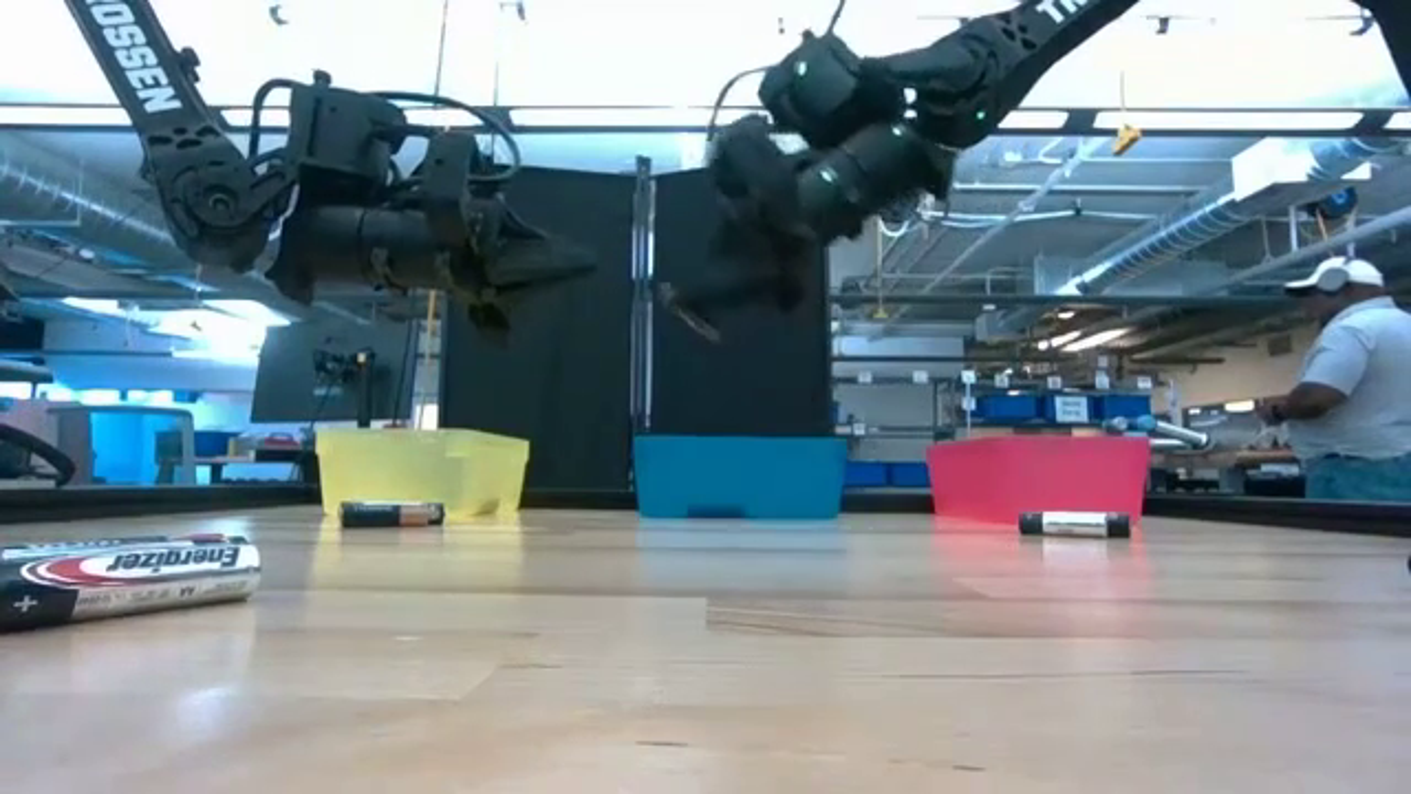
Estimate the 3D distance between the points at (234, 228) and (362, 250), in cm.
7.3
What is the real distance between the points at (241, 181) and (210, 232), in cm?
3.7
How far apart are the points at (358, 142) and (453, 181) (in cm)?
12.7
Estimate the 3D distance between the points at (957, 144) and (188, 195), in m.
0.506
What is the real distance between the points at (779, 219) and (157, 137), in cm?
38.2
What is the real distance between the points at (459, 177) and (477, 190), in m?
0.115
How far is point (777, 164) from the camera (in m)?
0.420
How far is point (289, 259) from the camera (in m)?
0.489
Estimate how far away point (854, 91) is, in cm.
50.5
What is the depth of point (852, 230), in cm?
51.2
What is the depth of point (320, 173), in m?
0.502
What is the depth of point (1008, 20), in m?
0.473
